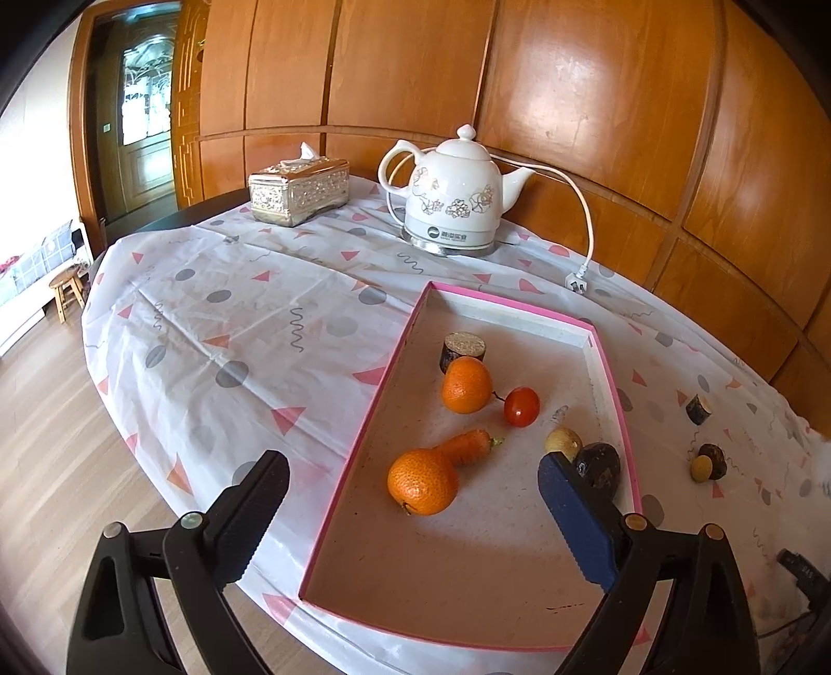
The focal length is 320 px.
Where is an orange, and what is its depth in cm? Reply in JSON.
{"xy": [422, 479], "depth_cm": 15.6}
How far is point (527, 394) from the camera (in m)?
0.22
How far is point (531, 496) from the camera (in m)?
0.19
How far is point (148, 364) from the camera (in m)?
0.23
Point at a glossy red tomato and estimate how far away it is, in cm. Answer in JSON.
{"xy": [520, 408], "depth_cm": 21.9}
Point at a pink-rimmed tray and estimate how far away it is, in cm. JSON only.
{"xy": [486, 572], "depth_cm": 15.1}
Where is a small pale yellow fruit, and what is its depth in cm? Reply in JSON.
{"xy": [564, 441], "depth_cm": 20.0}
